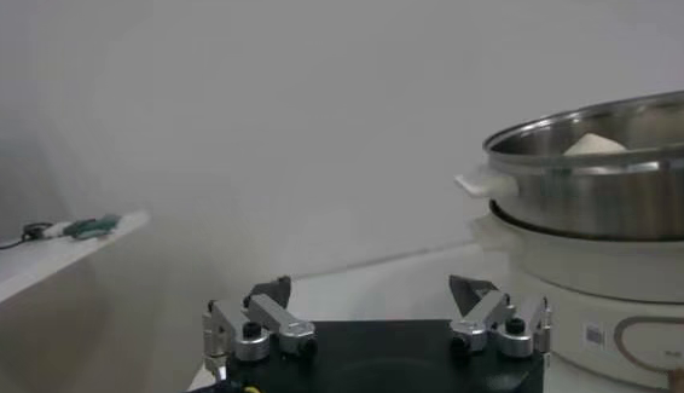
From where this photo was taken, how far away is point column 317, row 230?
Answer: 76.5cm, roughly.
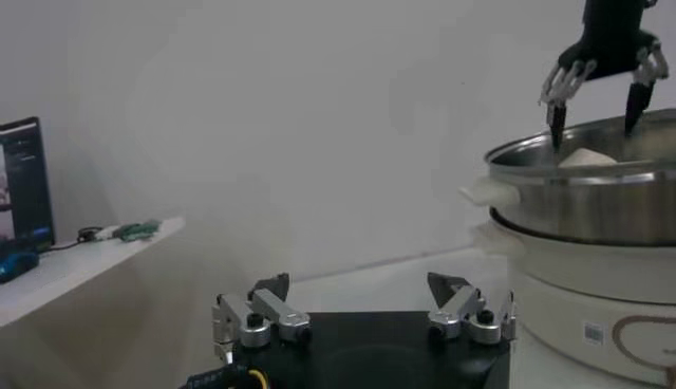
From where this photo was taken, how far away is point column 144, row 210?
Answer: 77.5cm, roughly.
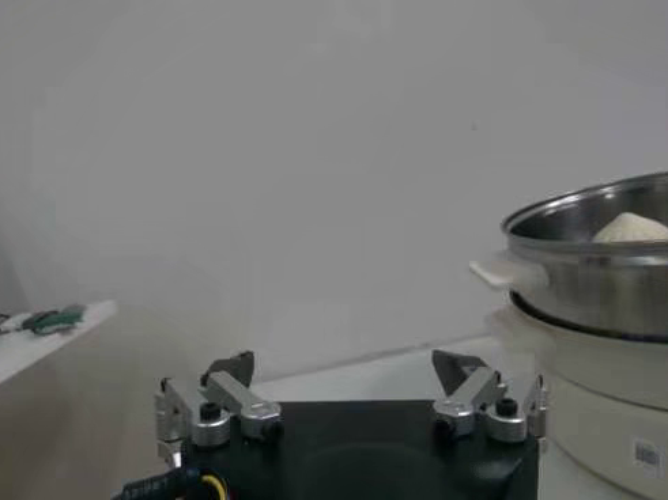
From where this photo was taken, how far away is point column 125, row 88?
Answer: 68.3cm, roughly.
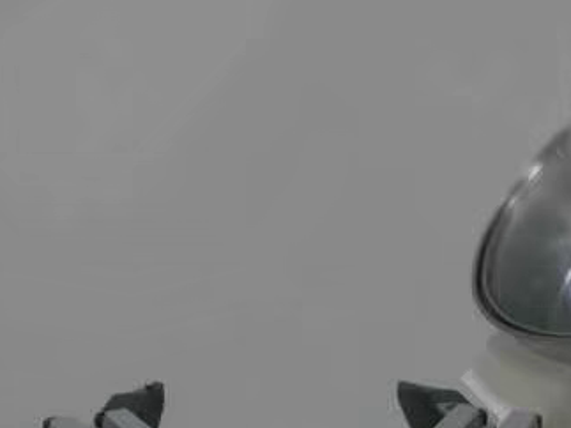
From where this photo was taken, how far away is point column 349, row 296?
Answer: 61.3cm, roughly.
